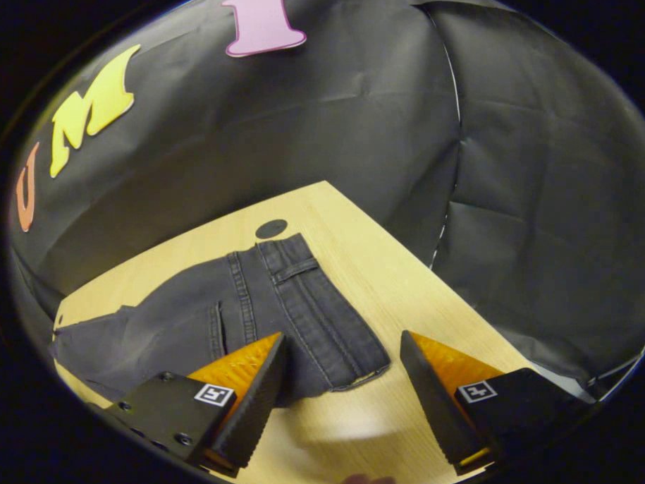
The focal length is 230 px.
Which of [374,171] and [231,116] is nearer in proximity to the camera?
[231,116]

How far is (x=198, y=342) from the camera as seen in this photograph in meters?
0.163

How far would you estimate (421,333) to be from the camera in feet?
0.449

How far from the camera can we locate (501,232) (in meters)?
0.507

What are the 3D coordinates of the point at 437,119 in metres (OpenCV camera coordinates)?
(0.277, -0.351, 0.433)

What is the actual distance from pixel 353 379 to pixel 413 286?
10.0 cm

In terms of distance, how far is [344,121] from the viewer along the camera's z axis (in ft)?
1.427

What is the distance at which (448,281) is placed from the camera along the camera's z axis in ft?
2.500

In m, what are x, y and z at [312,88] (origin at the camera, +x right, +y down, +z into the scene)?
(-0.030, -0.364, 0.372)

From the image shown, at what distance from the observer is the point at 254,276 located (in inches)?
8.92

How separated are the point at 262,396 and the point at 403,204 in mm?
564

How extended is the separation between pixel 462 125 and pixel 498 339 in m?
0.600

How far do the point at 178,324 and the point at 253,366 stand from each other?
5.71 inches

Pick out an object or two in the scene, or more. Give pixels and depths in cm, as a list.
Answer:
- waistband (326, 317): 16.5 cm
- jeans (256, 303): 19.6 cm
- table (382, 267): 20.8 cm

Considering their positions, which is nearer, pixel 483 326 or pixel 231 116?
pixel 483 326

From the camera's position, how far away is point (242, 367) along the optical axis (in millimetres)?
98

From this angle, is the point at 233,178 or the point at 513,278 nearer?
the point at 233,178

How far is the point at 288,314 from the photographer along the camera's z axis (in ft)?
0.571
